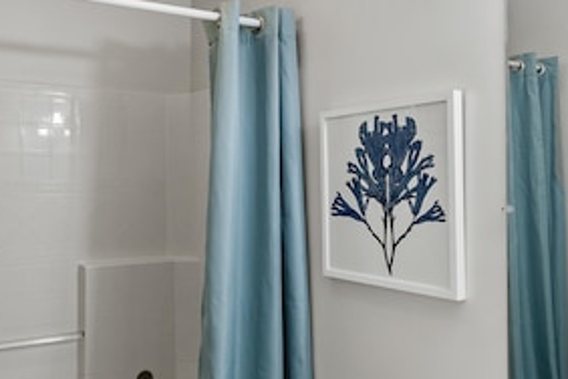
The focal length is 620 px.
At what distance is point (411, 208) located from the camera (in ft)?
5.22

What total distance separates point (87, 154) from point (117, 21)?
0.56 m

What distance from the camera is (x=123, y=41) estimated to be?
2543mm

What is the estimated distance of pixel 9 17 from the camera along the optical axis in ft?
7.42

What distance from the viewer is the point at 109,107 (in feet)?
8.24

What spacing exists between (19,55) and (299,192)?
1219mm

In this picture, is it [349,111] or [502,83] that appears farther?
[349,111]

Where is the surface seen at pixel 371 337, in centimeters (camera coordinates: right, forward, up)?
(24, 174, -41)

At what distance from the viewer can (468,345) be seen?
1477mm

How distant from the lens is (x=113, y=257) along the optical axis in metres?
2.53

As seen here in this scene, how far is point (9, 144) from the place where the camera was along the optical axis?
2269mm

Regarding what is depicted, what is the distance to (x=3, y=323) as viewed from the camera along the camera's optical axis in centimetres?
224

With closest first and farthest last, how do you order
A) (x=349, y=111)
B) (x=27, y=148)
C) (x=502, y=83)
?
(x=502, y=83) → (x=349, y=111) → (x=27, y=148)

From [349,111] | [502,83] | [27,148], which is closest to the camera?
[502,83]

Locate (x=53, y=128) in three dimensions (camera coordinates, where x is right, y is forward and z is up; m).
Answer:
(-0.89, 2.37, 0.24)

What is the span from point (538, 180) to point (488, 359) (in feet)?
1.39

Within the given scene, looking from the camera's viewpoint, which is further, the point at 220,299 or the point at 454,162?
the point at 220,299

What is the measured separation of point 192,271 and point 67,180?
0.64 m

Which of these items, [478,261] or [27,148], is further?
[27,148]

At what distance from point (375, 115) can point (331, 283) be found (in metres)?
0.53

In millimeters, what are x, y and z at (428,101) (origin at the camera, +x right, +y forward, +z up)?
(349, 1530, 214)

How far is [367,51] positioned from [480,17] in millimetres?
375

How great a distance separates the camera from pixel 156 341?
2.58 metres
